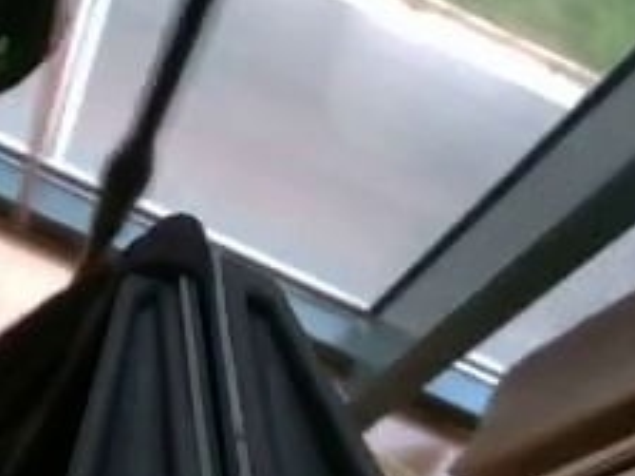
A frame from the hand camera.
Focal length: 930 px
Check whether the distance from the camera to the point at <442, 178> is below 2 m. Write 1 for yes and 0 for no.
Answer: 1
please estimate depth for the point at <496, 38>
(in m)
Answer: 1.18
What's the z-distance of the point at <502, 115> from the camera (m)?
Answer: 1.27
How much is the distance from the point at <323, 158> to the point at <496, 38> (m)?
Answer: 0.31
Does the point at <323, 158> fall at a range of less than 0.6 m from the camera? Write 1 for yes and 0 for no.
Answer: 0
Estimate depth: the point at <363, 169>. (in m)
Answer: 1.39
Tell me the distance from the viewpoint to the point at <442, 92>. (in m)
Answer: 1.26
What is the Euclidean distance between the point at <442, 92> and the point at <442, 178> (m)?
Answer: 0.15
